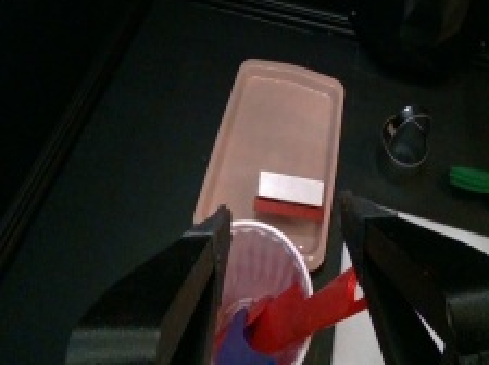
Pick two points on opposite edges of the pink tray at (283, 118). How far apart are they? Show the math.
Actual size ≈ 14.7 cm
Opposite edges: (215, 142), (334, 176)
Size in the image = √((334 − 215)² + (176 − 142)²) = 124 px
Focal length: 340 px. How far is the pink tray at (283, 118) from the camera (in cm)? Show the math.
Distance from the camera = focal length × actual size / size in the image = 340 × 14.7 / 124 = 40.3 cm
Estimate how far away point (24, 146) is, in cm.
38.6
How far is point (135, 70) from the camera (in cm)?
47.5
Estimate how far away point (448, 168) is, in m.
0.425
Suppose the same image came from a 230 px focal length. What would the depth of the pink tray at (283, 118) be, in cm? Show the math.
Distance from the camera = focal length × actual size / size in the image = 230 × 14.7 / 124 = 27.3 cm
